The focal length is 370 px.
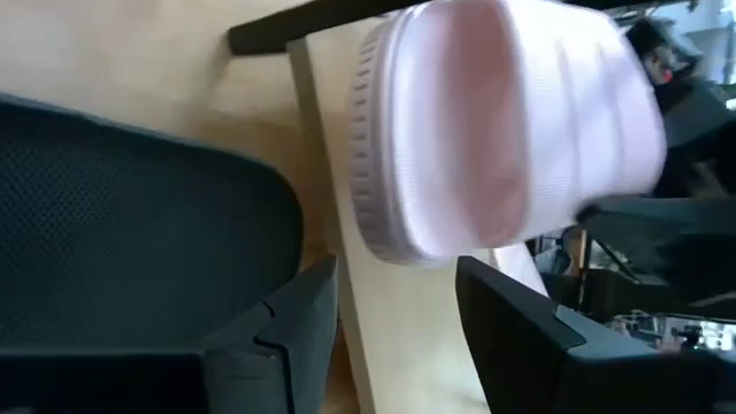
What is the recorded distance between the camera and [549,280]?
0.665 meters

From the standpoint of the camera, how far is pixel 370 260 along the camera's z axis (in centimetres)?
20.5

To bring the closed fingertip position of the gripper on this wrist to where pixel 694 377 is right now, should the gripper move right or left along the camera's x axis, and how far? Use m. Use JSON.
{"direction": "right", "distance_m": 0.021}

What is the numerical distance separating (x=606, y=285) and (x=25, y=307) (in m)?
0.699

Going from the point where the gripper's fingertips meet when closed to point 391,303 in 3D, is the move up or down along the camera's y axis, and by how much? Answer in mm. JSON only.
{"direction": "down", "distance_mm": 37}

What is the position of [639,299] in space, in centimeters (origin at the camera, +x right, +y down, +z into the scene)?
(42.4, 14.1, 58.0)

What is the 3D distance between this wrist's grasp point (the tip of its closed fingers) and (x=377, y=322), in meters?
0.113

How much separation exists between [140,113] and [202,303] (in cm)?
7.9

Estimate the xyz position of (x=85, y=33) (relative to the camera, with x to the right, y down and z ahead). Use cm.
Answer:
(-9.8, -6.1, 12.7)

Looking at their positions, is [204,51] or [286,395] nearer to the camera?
[286,395]

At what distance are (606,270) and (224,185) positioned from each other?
64.7cm

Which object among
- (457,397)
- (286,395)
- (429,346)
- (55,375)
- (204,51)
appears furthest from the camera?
(457,397)

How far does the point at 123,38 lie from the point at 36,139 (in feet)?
0.170

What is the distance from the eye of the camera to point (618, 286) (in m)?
0.593

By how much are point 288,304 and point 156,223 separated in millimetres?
91

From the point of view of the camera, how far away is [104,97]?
133 mm

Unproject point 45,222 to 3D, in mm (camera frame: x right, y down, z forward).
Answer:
(-98, 4, 111)

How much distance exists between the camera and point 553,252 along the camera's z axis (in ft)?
2.426

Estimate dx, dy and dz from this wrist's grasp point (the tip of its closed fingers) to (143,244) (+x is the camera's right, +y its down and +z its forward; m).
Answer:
(-0.093, -0.007, 0.025)

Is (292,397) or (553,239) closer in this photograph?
(292,397)

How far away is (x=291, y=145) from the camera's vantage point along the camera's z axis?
0.673 ft

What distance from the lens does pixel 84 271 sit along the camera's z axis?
12.1 centimetres

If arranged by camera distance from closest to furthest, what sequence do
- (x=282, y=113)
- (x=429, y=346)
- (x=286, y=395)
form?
(x=286, y=395), (x=282, y=113), (x=429, y=346)

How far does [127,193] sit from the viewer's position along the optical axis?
5.07 inches

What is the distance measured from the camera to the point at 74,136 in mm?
115

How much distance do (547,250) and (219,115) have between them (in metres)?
0.704
